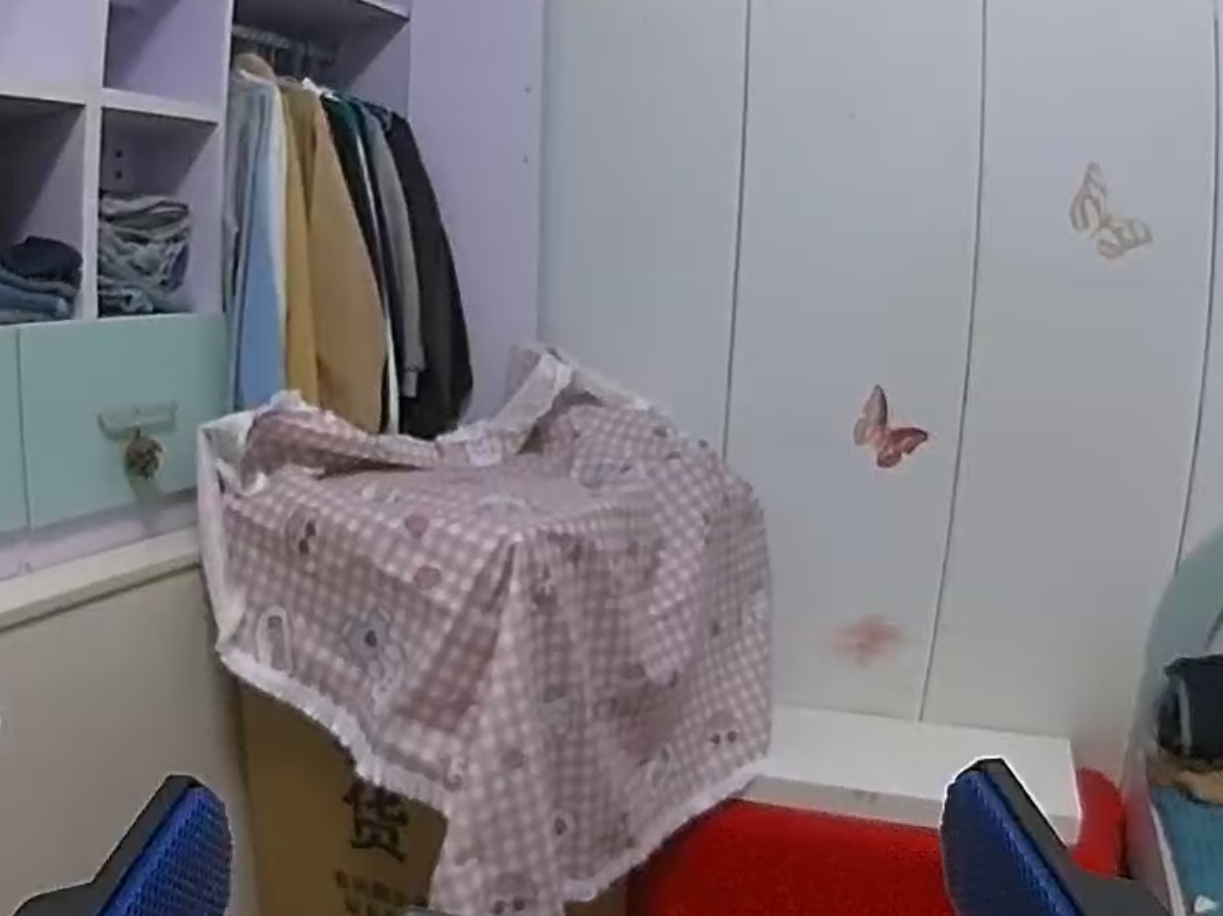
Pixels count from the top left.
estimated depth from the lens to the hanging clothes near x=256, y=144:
137.0 cm.
